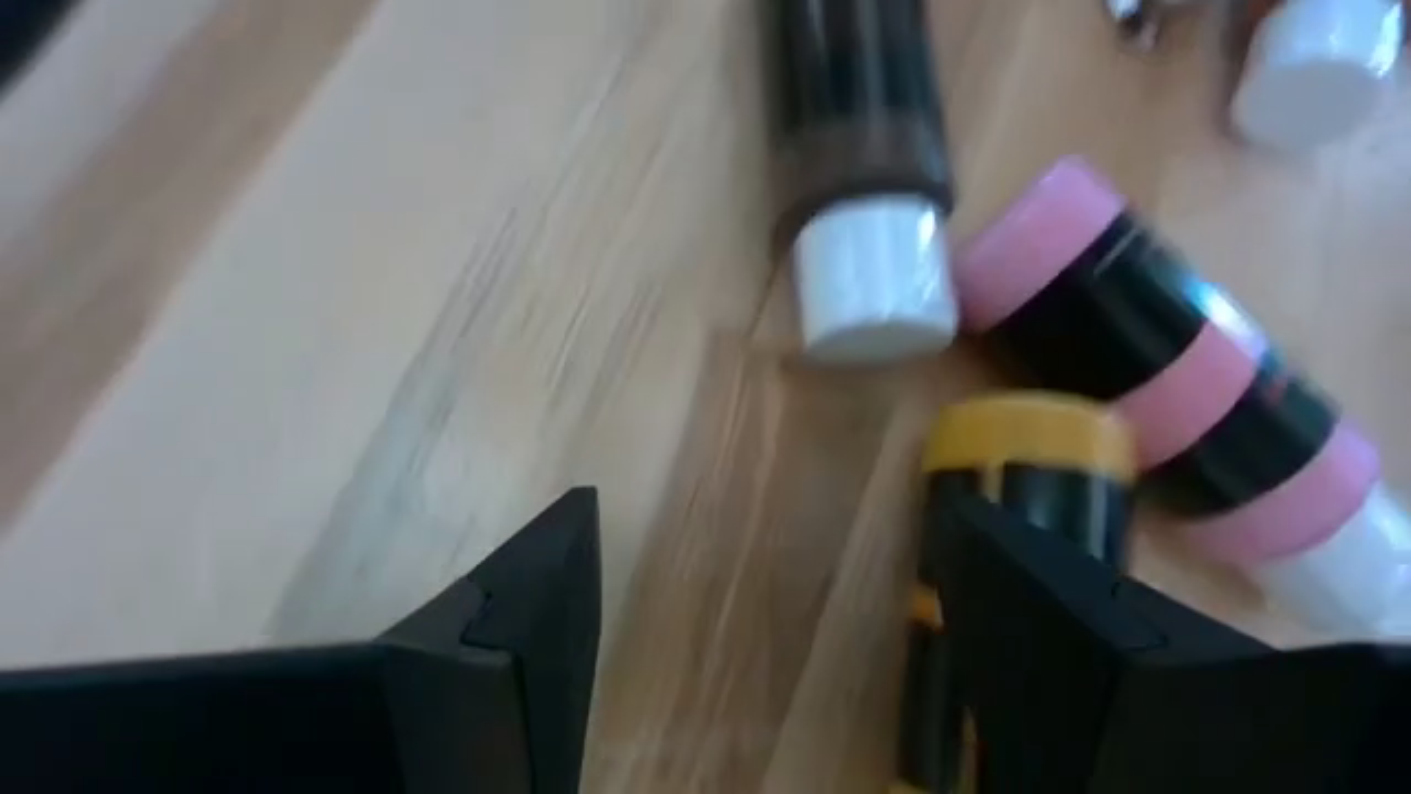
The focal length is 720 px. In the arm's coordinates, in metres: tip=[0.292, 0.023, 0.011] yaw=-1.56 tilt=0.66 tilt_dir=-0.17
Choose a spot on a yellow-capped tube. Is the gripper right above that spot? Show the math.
Yellow-capped tube: at (1019, 477)
Where the gripper would land: (747, 545)
Offset right in the picture ≈ 0.037 m
Offset up in the picture ≈ 0.008 m
Picture right, in the arm's axes = (cos(yaw), sin(yaw)) = (cos(-1.56), sin(-1.56)) = (0.011, -1.000)
Picture up, in the arm's axes = (-sin(yaw), cos(yaw)) = (1.000, 0.011)
Move = offset right · picture right + offset up · picture up = 0.037 · (0.011, -1.000) + 0.008 · (1.000, 0.011) = (0.008, -0.037) m
Target = tip + move = (0.292, 0.023) + (0.008, -0.037) = (0.300, -0.014) m
Distance to move = √(0.008² + (-0.037)²) = 0.038 m
Lined up (within 0.02 m)? 0.038 ≥ 0.02, so no
